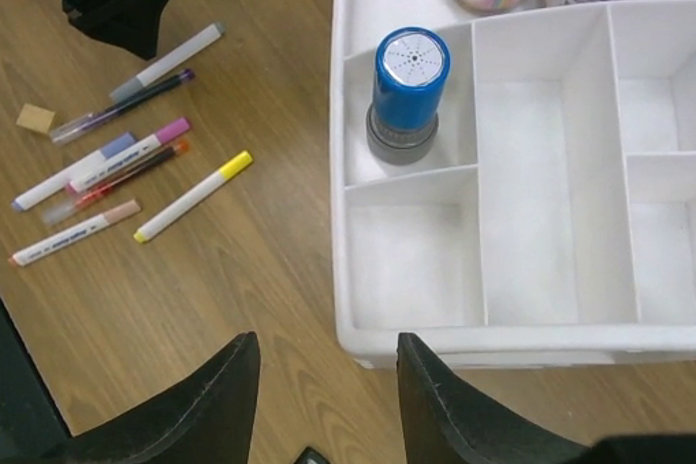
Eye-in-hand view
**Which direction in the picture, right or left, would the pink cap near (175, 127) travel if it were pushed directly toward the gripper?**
right

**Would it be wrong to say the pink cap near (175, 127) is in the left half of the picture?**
no

